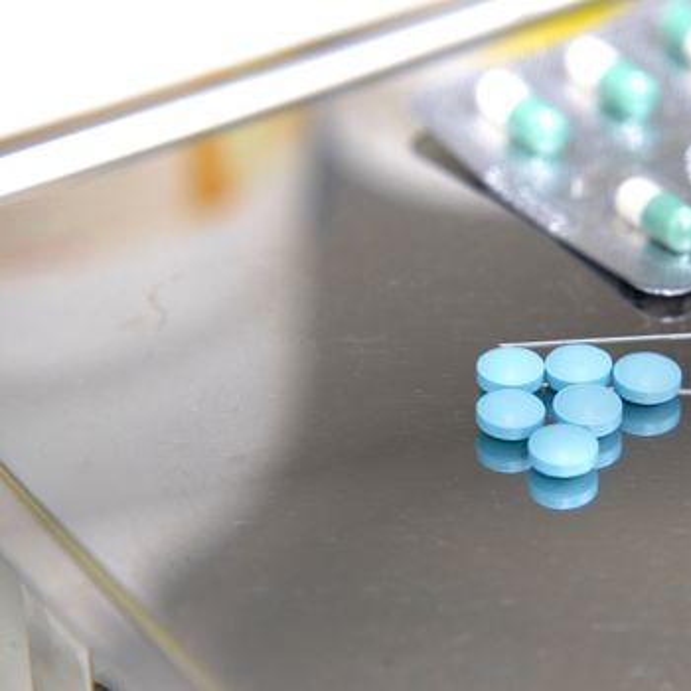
From the blue pill seen at [589, 407], how far is the pill in blister cavity seen at [662, 216]?
Estimated: 3.6 centimetres.
By what amount is the green and white capsule seen at [611, 79] deeper than the round blue tablet seen at [646, 378]?
Close to 4.6 centimetres.
What depth would a depth sensor at the camera report for the syringe needle seen at [628, 338]?
27.9 centimetres from the camera.
Find the depth of the spot at pixel [652, 494].
Roughly 25.6 centimetres from the viewpoint.
Ranking the blue pill seen at [589, 407] and the spot at pixel [403, 18] by distance from the camera, which comes out farther?
The spot at pixel [403, 18] is further.
